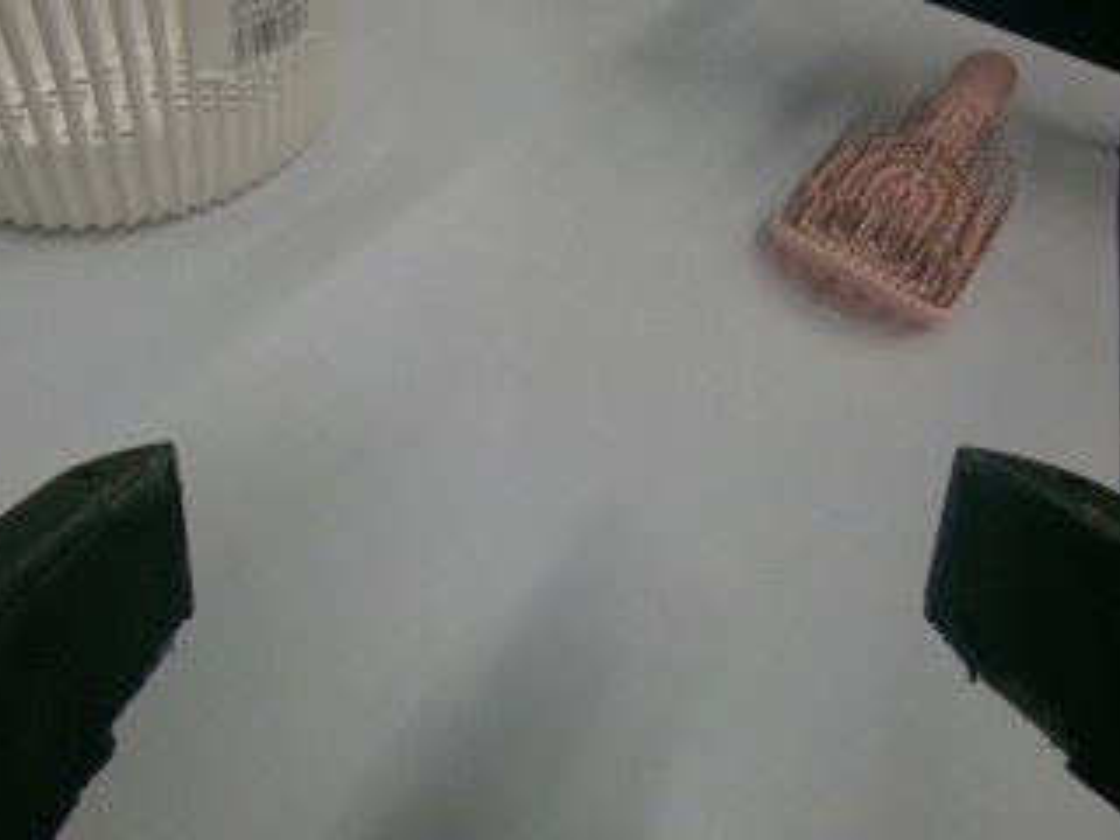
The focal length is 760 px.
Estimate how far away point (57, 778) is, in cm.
6.7
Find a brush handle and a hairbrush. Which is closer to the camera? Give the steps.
Brush handle: pixel (981, 78), depth ~ 36.9 cm
Hairbrush: pixel (890, 218), depth ~ 28.9 cm
Compare the depths: 28.9 < 36.9
Closer: hairbrush
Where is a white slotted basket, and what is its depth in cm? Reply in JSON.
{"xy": [33, 103], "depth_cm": 19.2}
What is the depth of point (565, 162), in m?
0.300
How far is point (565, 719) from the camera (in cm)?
16.2
